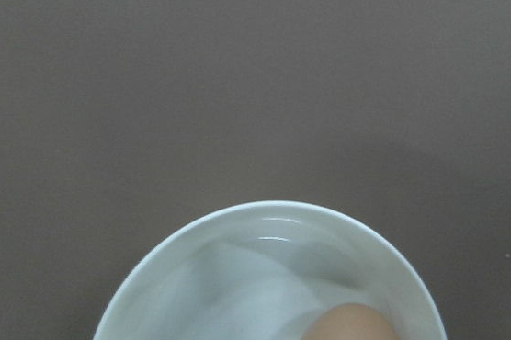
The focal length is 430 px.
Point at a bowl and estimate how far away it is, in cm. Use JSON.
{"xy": [232, 289], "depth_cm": 17.9}
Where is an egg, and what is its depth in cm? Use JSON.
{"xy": [352, 336], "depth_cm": 15.2}
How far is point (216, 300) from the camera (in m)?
0.177
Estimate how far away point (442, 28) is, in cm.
20.8
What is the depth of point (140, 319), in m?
0.155
